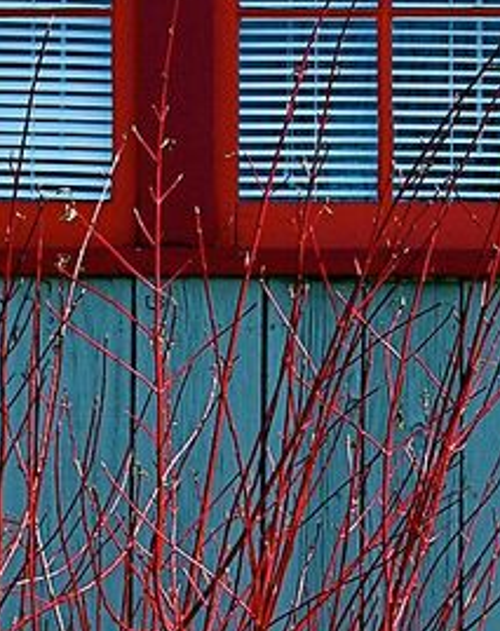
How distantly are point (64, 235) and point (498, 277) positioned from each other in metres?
0.93

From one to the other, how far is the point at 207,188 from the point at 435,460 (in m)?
1.87

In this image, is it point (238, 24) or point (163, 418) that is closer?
point (163, 418)

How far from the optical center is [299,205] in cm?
505

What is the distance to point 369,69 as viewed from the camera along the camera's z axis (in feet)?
17.7

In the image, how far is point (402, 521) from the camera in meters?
3.88

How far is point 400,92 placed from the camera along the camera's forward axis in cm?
538

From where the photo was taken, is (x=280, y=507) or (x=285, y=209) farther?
(x=285, y=209)

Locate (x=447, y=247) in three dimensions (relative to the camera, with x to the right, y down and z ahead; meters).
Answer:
(0.42, -0.14, 5.18)

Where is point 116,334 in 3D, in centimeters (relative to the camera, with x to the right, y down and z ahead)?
(-28, 4, 516)

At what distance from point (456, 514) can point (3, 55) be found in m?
1.43

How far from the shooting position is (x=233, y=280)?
203 inches

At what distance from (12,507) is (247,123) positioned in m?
0.99

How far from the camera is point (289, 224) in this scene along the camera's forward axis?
206 inches

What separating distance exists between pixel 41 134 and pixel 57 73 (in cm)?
14

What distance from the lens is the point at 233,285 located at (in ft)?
17.0

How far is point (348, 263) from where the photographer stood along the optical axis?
5.14 m

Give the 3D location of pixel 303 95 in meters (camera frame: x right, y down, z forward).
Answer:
(0.12, -0.48, 5.32)

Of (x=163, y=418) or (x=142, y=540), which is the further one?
(x=142, y=540)

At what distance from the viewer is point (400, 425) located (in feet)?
16.4

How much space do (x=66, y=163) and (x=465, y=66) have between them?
2.96 feet
